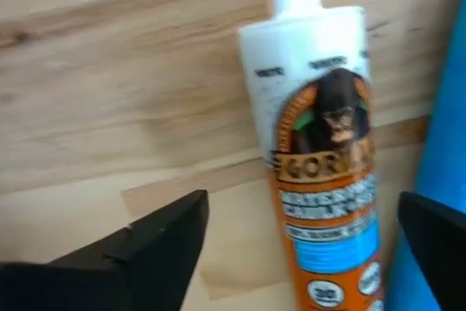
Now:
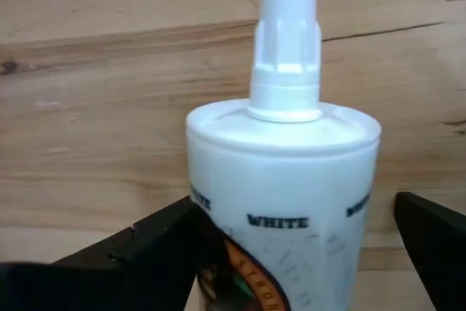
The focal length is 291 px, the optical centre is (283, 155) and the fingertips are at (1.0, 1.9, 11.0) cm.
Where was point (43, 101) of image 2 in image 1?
[54, 63]
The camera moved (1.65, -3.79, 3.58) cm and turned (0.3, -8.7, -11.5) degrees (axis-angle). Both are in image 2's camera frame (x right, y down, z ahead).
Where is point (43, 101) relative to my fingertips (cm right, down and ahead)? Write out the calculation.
In image 1: (54, 63)
Lens distortion: small
Corrected for the turn = (54, 63) rotated by (-0.3, 8.7, 11.5) degrees = (138, 38)
Shift in x = 138 - 43 = 95 px
Pixels from centre = 138 - 283 = -145 px
Depth = (focal length × move right - pixels from centre × move ahead) / shift = (291 × 1.65 - (-145) × 3.58) / 95 = (480.15 - (-519.1)) / 95 = 999.25 / 95 = 10.5 cm
Right of the camera = (x - centre x) × depth / focal length = (43 - 283) × 10.5 / 291 = -8.7 cm
Down from the camera = (y - centre y) × depth / focal length = (101 - 155) × 10.5 / 291 = -1.9 cm
Offset = (right, down, depth) - fingertips = (-8.7, -1.9, 10.5) - (1.0, 1.9, 11.0) = (-9.7, -3.8, -0.5) cm
If I closed now, would that point be between the fingertips? no
